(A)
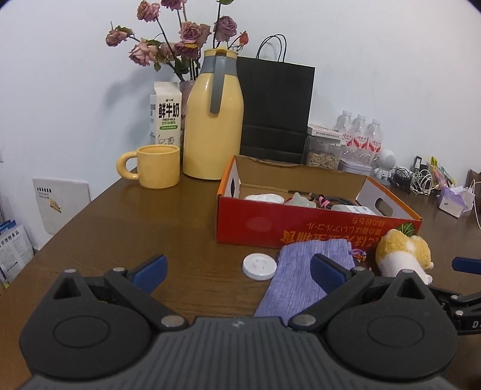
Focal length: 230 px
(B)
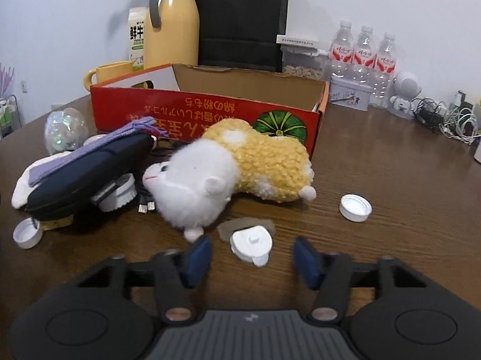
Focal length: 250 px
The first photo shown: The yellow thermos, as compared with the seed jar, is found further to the left in the image.
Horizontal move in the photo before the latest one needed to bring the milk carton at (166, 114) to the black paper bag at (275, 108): right.
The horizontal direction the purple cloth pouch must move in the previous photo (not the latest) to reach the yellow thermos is left.
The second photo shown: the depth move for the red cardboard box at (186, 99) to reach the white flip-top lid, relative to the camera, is closer
